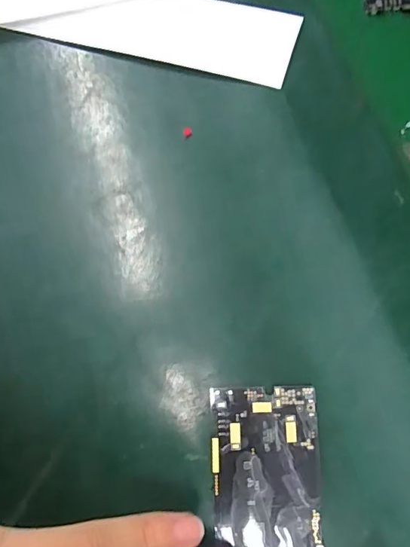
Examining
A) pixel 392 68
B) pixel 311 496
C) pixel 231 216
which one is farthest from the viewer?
pixel 392 68

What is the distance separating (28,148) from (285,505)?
214mm

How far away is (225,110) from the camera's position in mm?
236

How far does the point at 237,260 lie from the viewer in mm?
211

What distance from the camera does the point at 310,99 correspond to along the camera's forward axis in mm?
234

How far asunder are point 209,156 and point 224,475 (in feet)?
0.503

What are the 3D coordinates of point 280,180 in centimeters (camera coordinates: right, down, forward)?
(3.8, -4.5, 22.1)

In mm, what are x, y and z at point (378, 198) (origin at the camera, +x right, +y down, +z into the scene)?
(85, -35, 214)

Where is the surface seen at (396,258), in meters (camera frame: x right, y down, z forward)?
(0.090, -0.006, 0.204)

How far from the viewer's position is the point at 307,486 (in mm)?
171

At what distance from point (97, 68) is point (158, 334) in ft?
0.505

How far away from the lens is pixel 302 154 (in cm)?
22.6

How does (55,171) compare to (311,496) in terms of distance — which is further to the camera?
(55,171)

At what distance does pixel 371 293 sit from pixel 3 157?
197 mm

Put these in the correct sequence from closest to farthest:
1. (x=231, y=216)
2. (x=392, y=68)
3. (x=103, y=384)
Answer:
(x=103, y=384)
(x=231, y=216)
(x=392, y=68)

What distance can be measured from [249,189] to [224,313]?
6.4 centimetres

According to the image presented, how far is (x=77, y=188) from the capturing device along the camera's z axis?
0.737 ft

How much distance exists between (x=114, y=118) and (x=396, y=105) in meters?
0.149

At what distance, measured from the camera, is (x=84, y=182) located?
0.742 feet

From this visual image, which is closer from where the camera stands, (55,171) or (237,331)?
(237,331)

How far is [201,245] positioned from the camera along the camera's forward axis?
21.3 centimetres

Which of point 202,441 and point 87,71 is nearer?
point 202,441

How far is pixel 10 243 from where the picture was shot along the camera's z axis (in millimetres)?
219
